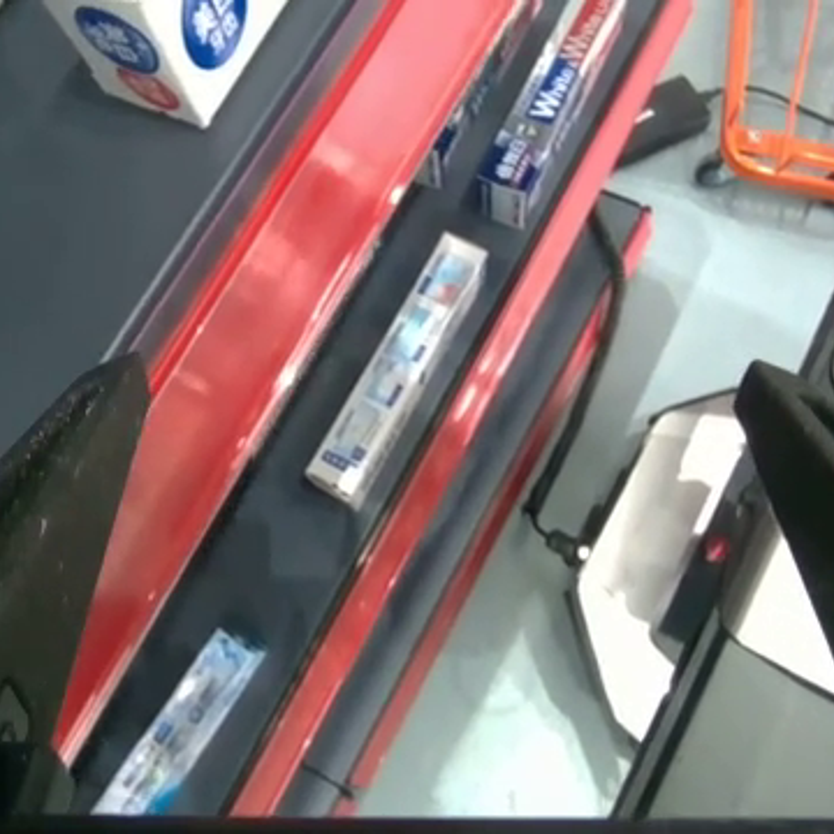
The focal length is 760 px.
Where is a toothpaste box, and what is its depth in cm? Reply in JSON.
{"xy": [564, 72], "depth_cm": 62.9}
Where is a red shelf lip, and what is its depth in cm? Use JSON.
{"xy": [235, 355], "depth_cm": 20.3}
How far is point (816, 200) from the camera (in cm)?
113.8
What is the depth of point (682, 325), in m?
1.103
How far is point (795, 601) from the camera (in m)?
0.293
